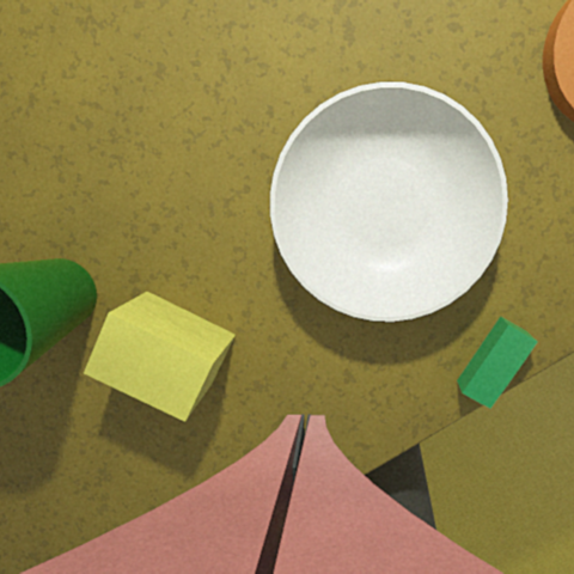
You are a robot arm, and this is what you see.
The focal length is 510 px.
The distance from the camera to the bowl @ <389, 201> comes out to 15.7in.
The side-to-side move that centers the gripper on the bowl is 1.7in to the right.
In the tool frame, the up-or-down offset from the tool line to the bowl is 1.2in up.
The distance from the fingertips to the block @ <495, 362> is 11.9in.
Projected onto the approach axis, the distance from the fingertips to the cup comes to 10.1in.
To bring the tool in line with the cup, nudge it left.
The horizontal offset in the image from the tool tip to the block @ <159, 354> is 4.9in to the left.
The approach-axis offset between the TCP and the block @ <159, 354> is 9.0in.
